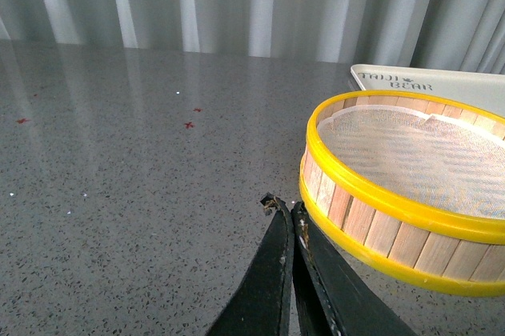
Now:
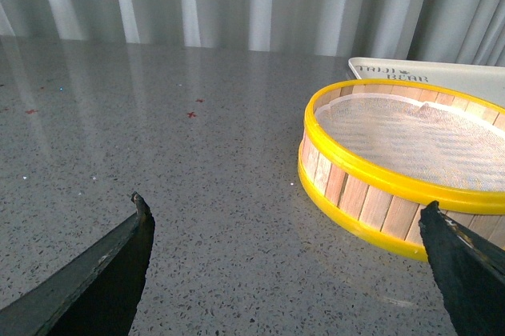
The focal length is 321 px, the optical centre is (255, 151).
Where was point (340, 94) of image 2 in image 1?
[343, 106]
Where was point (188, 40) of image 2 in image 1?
[187, 45]
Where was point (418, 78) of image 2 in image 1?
[422, 87]
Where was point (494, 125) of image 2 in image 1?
[504, 140]
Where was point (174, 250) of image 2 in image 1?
[167, 277]
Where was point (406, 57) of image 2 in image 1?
[410, 63]
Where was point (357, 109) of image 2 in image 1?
[361, 121]
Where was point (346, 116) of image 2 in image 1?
[350, 129]
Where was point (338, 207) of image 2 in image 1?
[342, 230]
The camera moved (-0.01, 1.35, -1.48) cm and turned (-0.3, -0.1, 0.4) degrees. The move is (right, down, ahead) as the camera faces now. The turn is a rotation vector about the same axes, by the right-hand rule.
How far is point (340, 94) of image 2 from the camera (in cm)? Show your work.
In image 1: (343, 106)
Lens distortion: small
With the camera's turn undone = (343, 106) rotated by (0.3, 0.1, -0.4) degrees = (343, 104)
Disparity in y = 104 - 94 = 10 px
Pixels from centre = 104 - 151 = -47 px
Depth = (focal length * move down - pixels from centre * move ahead) / disparity = (321 * 1.35 - (-47) * (-1.48)) / 10 = (433.35 - 69.56) / 10 = 363.79 / 10 = 36.4 cm
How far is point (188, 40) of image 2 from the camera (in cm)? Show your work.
In image 1: (187, 45)
Lens distortion: small
With the camera's turn undone = (187, 45) rotated by (0.3, 0.1, -0.4) degrees = (187, 44)
Disparity in y = 44 - 40 = 4 px, too small to triangulate
Depth ~ 73.1 cm
